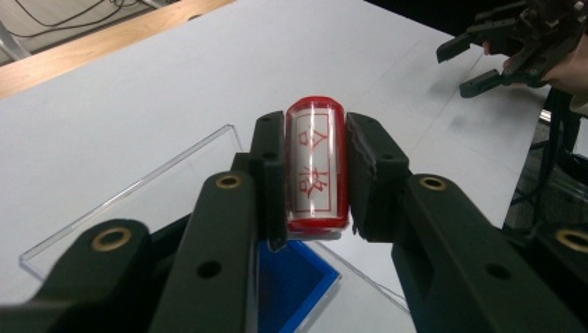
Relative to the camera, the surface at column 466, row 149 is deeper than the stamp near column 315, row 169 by 24 cm.
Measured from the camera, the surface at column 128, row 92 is 36 cm away.
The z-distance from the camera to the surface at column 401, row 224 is 8 cm.
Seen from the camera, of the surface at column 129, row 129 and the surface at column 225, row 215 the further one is the surface at column 129, row 129.
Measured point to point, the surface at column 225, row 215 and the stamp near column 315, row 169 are 4 cm apart.
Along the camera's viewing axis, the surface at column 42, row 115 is 32 cm out.
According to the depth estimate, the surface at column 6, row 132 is 31 cm from the camera.
